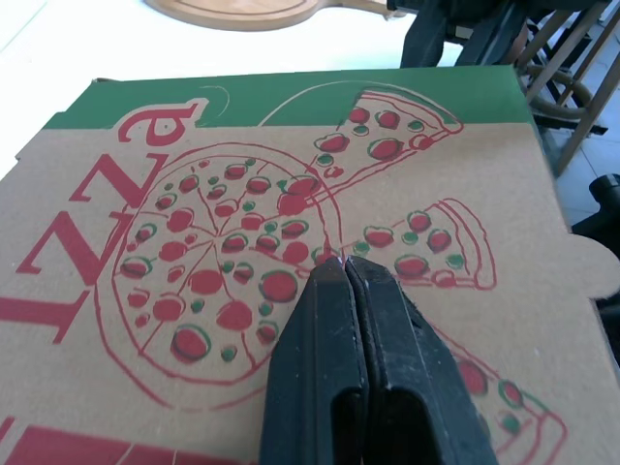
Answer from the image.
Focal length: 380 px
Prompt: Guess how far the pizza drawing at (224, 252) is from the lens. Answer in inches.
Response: 4.7 in.

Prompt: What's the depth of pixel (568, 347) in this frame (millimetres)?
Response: 86 mm.

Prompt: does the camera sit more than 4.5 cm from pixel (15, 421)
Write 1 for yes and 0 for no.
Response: 1

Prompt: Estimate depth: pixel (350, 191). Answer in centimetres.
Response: 12.8 cm.

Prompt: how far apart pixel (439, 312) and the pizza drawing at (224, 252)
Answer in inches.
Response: 2.6 in.

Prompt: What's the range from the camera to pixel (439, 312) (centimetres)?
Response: 9.6 cm.

